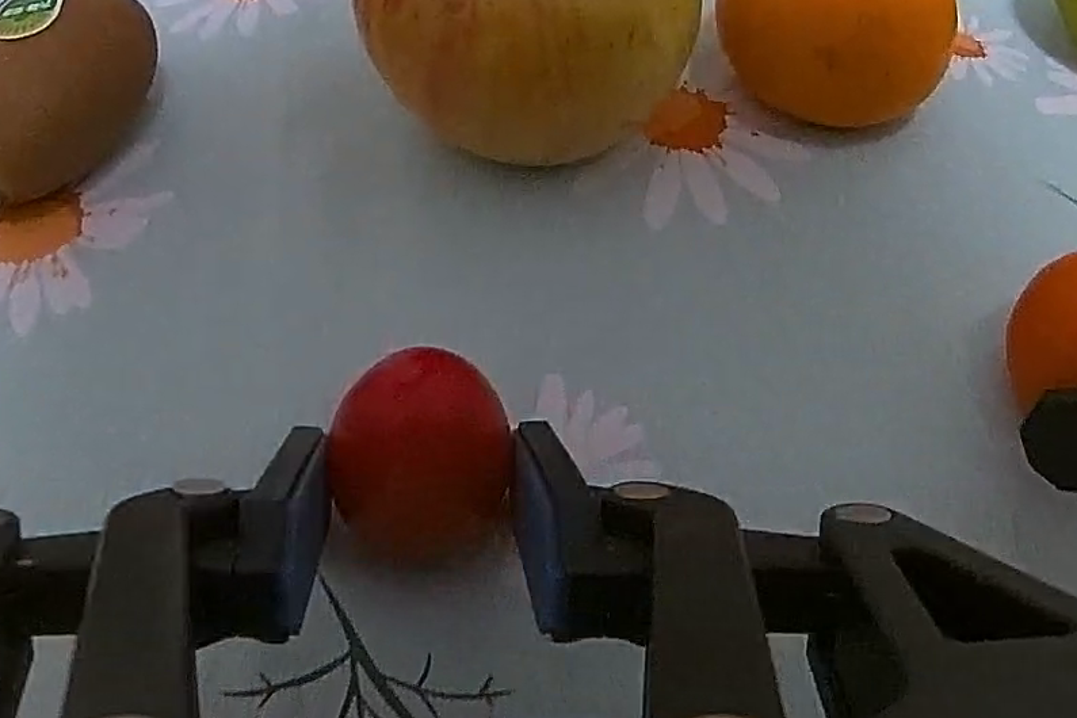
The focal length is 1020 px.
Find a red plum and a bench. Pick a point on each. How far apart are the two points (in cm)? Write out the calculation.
Red plum: pixel (419, 454), depth ≈ 13.9 cm
Bench: pixel (220, 329), depth ≈ 19.9 cm
Gap in the image plane ≈ 4.2 cm
Depth gap = 19.9 - 13.9 = 6.0 cm
Total distance = √(gap in the image plane² + depth gap²) = √(4.2² + 6.0²) = 7.3 cm
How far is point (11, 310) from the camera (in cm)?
20.7
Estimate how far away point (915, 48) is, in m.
0.202
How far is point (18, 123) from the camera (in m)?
0.212
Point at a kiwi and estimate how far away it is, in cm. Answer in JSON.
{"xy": [46, 86], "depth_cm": 21.4}
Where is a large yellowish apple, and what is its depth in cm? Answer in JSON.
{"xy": [527, 0], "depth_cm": 18.2}
